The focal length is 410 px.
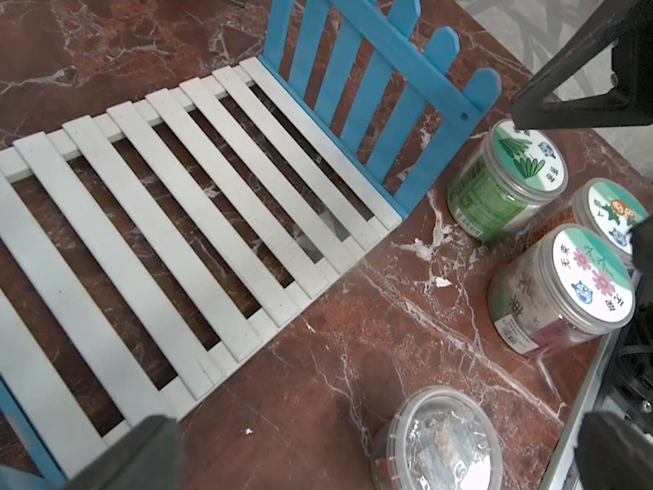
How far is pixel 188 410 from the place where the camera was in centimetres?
26.8

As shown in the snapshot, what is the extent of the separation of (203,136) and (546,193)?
0.972 feet

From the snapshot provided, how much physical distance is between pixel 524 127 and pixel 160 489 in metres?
0.189

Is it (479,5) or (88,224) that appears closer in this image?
(88,224)

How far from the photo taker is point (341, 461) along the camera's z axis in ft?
0.955

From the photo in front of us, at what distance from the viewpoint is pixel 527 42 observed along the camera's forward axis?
2.070ft

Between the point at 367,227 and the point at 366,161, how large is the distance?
0.281 ft

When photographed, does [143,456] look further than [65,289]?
No

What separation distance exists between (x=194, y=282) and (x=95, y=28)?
0.864ft

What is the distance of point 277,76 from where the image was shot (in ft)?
1.319

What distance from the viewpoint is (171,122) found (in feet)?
1.143

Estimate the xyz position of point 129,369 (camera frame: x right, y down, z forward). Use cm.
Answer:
(-11.2, 6.6, 26.7)

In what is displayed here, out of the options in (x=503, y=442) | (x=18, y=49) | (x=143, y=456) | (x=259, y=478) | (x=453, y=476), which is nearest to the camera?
(x=143, y=456)

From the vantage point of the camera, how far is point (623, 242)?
1.093 feet

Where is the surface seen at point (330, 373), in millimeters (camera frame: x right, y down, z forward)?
(5, 86, 314)

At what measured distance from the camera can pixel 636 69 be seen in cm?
17.3

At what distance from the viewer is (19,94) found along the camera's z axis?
34.7 centimetres

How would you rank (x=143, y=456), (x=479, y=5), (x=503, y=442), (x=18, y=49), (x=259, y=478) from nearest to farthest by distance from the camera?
(x=143, y=456) < (x=259, y=478) < (x=503, y=442) < (x=18, y=49) < (x=479, y=5)

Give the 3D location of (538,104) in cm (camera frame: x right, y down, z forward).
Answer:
(10.2, -6.3, 18.2)

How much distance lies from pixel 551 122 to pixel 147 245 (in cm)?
27.5

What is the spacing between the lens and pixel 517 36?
0.635m

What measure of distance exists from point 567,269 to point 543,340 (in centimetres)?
6.4

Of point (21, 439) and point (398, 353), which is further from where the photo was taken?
point (398, 353)
